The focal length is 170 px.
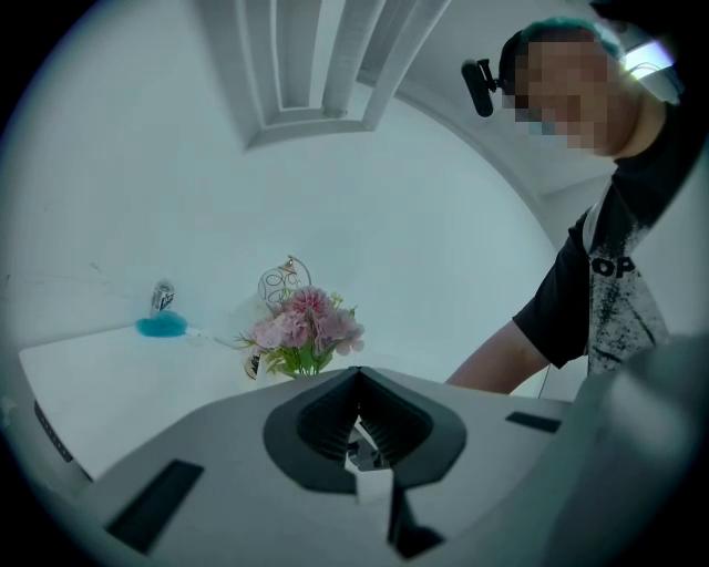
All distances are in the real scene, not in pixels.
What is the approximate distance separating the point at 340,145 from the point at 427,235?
24.92 inches

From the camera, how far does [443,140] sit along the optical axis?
871mm

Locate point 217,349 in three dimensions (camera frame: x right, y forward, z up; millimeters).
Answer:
(-522, 503, -249)

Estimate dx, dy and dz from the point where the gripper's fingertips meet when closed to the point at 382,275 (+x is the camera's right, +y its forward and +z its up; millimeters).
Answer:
(109, 609, 91)

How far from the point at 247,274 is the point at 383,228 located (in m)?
0.603

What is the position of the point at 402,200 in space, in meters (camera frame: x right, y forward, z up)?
(0.231, 0.758, 0.409)

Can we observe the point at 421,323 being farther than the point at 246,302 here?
Yes

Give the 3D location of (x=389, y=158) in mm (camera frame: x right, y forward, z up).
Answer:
(178, 757, 664)

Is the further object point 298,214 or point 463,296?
point 463,296

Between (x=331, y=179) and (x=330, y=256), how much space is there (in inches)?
14.14

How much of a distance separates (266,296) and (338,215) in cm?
44.3

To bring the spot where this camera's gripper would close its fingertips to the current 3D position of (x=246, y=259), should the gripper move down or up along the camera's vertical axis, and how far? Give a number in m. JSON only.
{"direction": "up", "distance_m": 0.148}

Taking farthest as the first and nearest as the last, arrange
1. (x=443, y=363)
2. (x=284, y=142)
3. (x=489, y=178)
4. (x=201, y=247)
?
1. (x=489, y=178)
2. (x=443, y=363)
3. (x=284, y=142)
4. (x=201, y=247)

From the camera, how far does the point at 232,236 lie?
1.878 feet

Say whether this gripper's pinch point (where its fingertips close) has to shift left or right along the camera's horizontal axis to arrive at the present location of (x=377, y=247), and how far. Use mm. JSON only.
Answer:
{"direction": "right", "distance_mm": 86}

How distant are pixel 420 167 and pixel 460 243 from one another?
19.07 inches

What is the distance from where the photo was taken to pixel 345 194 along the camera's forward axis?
2.267 feet

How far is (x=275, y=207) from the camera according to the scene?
2.030 ft

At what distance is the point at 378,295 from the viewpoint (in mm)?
712

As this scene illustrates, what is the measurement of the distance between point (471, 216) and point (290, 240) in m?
1.036

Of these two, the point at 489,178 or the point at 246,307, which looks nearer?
the point at 246,307

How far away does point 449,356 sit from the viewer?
79.7 cm

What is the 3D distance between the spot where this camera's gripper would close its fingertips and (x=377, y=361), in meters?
0.668

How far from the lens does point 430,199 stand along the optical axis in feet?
2.626

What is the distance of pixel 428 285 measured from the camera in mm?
774

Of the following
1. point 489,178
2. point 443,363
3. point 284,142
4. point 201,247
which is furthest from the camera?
point 489,178

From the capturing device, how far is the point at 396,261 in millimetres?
735
